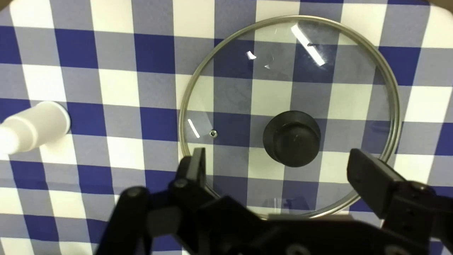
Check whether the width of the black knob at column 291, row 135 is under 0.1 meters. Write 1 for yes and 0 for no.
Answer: 1
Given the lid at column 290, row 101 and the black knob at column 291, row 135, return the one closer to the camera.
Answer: The black knob.
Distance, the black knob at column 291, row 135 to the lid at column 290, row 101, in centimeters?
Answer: Roughly 6.2 centimeters.
